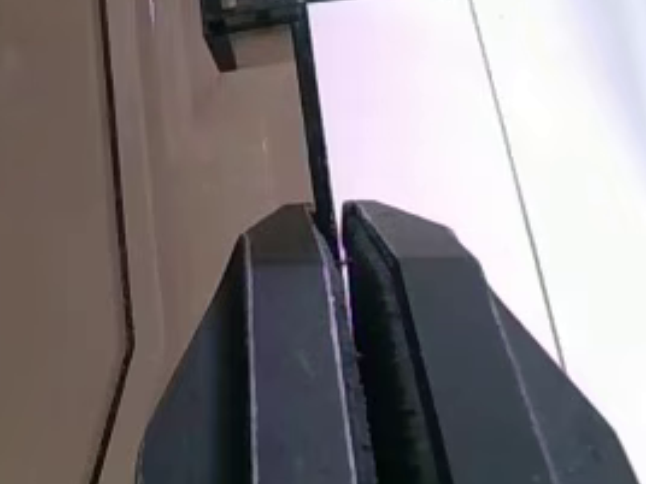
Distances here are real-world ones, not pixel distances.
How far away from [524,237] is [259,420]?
221 mm

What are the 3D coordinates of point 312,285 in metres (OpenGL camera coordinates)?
(-0.001, -0.003, -0.077)

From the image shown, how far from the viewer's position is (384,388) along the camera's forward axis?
0.234ft

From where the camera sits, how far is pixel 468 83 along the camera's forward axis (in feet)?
0.912

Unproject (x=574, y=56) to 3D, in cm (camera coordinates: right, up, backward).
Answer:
(8.1, 6.1, -32.0)

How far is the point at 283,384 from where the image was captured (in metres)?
0.068

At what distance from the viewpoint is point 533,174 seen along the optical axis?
0.287 m

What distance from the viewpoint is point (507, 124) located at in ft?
0.933

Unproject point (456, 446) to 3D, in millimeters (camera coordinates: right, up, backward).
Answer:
(8, -13, -64)

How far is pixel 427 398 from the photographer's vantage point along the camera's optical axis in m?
0.067

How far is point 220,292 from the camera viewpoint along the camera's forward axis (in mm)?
80

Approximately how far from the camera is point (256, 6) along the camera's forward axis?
0.347ft

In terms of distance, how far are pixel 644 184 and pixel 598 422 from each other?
0.271 m

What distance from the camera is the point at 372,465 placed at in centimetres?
6.5

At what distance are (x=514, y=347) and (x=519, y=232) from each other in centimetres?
20.6
